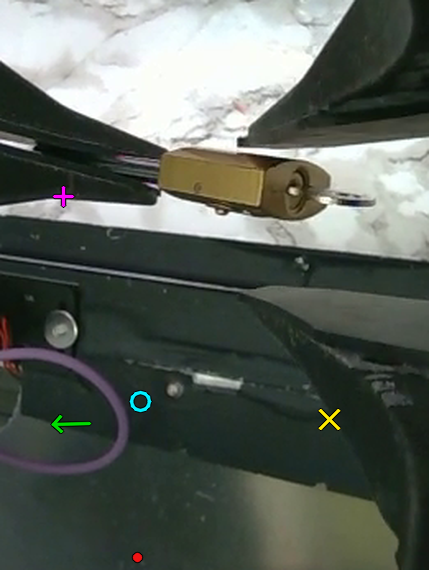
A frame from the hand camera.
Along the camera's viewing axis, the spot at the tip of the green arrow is 0.527 metres out.
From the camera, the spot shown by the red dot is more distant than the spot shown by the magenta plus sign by 0.371 metres.
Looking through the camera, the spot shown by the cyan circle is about 0.494 metres away.
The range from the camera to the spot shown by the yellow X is 0.447 metres.
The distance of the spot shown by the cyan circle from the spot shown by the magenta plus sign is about 0.362 metres.
